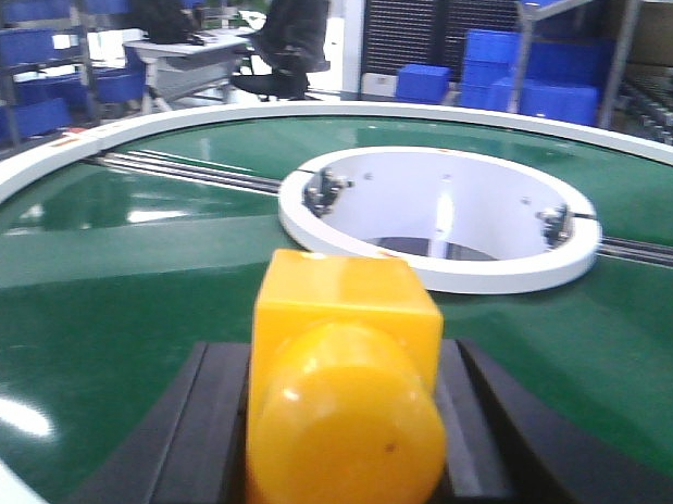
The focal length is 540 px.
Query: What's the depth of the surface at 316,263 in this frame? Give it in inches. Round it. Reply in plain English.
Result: In this image, the depth of the surface at 316,263 is roughly 5 inches.
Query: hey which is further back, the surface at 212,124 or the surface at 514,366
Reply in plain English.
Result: In terms of distance to the camera, between the surface at 212,124 and the surface at 514,366 the larger belongs to the surface at 212,124.
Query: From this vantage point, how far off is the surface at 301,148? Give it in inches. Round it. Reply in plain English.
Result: The surface at 301,148 has a depth from the camera of 54 inches.
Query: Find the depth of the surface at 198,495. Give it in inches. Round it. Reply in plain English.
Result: The surface at 198,495 is at a depth of 3 inches.
